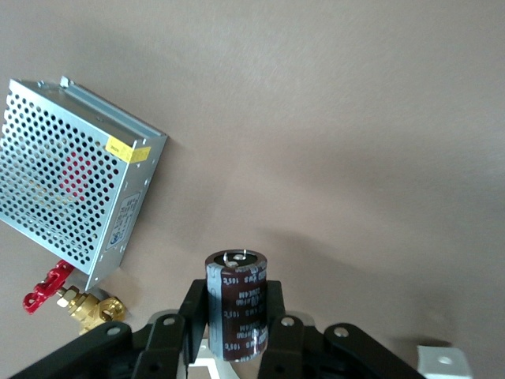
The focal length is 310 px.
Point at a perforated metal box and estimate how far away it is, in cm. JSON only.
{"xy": [71, 185], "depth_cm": 21.1}
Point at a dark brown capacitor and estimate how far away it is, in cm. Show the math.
Location: (237, 304)
Edge pixels: (236, 249), (237, 361)
Span in pixels = sqrt((237 - 236)**2 + (361 - 249)**2) = 112 px
True span ~ 5.4 cm
Depth = focal length * true span / span in pixels = 310 * 5.4 / 112 = 14.9 cm
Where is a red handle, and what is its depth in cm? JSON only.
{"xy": [52, 283], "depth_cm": 24.3}
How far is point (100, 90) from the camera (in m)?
0.228
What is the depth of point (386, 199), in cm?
19.6
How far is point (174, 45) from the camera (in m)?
0.206
